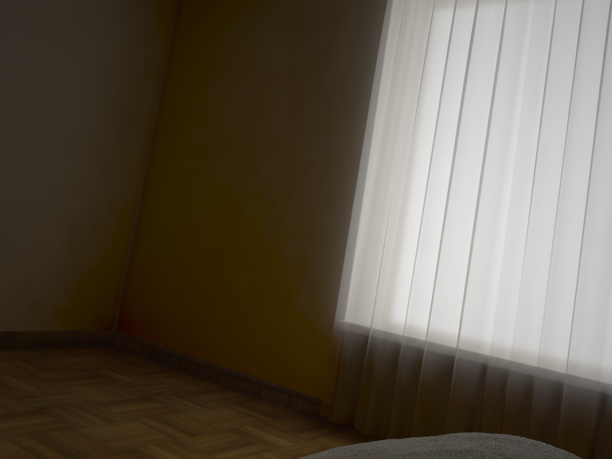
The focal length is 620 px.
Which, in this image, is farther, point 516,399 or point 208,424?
point 208,424

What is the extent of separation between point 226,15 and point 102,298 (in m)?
1.92

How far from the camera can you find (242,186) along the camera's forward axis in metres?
3.51

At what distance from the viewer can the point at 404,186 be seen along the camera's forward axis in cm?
276

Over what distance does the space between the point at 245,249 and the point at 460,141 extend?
4.50 feet

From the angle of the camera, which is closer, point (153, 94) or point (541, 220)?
point (541, 220)

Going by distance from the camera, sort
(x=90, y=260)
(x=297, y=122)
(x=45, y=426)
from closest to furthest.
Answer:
(x=45, y=426) < (x=297, y=122) < (x=90, y=260)

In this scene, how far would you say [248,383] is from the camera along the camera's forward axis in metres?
3.30

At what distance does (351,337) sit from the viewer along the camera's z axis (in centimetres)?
284

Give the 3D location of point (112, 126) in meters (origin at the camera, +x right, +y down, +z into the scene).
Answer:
(-1.19, -0.63, 3.81)

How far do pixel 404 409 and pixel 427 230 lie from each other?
0.76 meters

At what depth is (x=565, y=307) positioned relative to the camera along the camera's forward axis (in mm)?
2345

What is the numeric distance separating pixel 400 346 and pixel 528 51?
54.0 inches

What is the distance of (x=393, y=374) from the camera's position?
274cm

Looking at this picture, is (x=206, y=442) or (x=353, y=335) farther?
(x=353, y=335)

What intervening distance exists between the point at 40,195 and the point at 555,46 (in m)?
2.77

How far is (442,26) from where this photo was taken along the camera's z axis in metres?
2.80

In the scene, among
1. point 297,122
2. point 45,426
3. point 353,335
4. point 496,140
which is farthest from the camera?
point 297,122

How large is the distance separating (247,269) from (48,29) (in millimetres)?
1736

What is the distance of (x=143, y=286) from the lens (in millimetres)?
3904

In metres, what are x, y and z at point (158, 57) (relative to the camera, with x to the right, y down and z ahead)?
(-0.97, -1.12, 4.01)

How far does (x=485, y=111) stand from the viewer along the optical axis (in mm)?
2617

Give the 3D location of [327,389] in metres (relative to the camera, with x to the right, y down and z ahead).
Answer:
(0.10, 0.73, 2.92)
